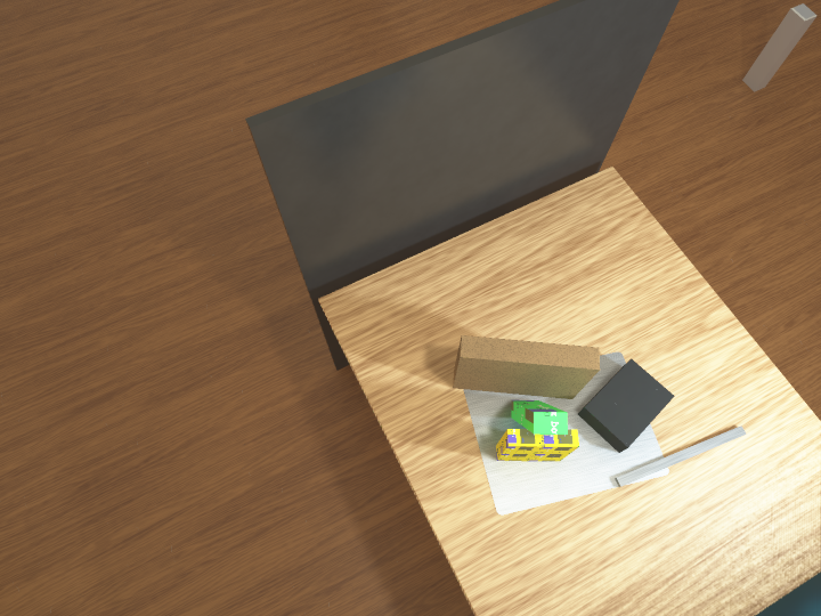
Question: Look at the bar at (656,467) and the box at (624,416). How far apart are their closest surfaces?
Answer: Around 40 millimeters.

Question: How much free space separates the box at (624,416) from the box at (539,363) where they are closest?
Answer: Around 27 millimeters.

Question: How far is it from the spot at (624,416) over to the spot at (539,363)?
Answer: Around 246 millimeters.

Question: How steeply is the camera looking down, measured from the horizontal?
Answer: Around 65 deg.

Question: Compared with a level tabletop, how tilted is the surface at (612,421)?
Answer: Around 0 deg.

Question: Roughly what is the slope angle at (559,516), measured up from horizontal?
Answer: Around 0 deg.

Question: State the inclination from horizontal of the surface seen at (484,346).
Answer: Around 0 deg.

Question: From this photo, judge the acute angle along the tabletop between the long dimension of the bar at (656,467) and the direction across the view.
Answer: Around 21 deg.

